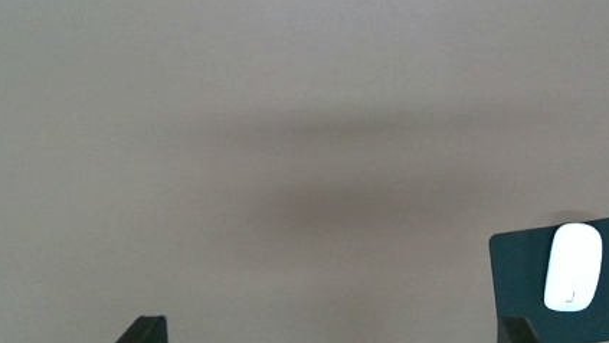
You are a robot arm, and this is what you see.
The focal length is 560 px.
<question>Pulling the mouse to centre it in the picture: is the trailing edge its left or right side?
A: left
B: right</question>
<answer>B</answer>
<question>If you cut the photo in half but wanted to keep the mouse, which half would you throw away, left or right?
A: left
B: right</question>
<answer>A</answer>
